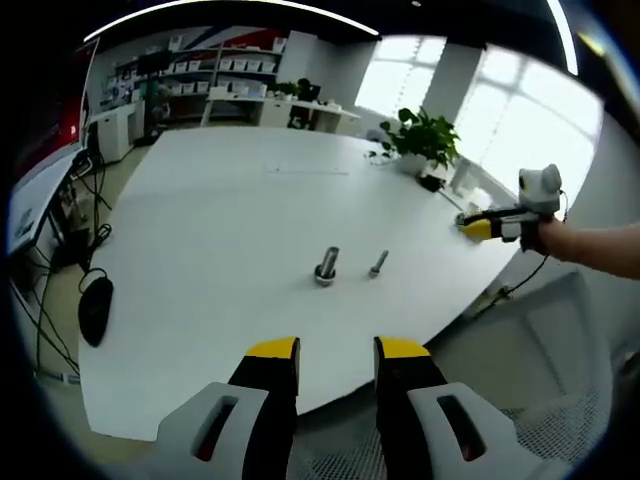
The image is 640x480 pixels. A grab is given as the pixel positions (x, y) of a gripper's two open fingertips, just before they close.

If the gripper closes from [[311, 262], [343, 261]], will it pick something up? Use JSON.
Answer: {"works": true}

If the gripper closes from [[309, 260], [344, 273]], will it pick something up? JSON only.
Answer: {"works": true}

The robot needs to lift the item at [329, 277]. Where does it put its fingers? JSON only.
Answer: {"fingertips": [[309, 259], [346, 269]]}

